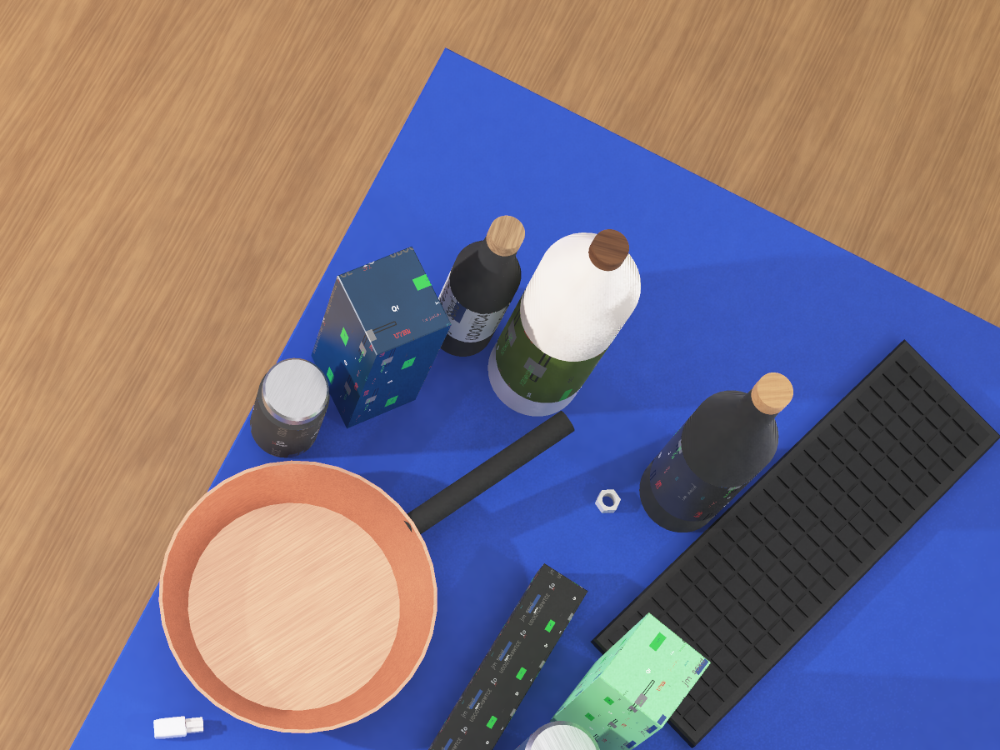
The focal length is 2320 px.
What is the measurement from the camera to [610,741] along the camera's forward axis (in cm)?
197.1

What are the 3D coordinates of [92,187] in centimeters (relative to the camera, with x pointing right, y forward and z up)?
(-50.4, 286.9, 23.3)

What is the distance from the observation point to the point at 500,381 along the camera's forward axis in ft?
6.91

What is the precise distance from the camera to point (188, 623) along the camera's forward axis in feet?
6.58

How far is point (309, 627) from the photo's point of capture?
202.6cm

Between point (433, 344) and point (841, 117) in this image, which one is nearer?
point (433, 344)

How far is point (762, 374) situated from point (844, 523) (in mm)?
162

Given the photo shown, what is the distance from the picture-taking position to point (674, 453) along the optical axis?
200.8 centimetres

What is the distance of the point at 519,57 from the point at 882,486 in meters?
1.07

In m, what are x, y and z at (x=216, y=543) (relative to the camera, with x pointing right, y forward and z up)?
(-0.249, 2.034, -0.148)

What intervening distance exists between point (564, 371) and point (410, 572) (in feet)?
0.73

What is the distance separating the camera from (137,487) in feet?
9.04

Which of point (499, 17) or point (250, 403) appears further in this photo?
point (499, 17)

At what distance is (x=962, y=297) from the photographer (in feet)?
9.98

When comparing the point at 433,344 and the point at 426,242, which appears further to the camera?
the point at 426,242

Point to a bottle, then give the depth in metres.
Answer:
(482, 287), 1.993 metres

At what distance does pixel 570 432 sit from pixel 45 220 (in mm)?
1027

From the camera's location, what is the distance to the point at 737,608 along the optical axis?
209.0cm
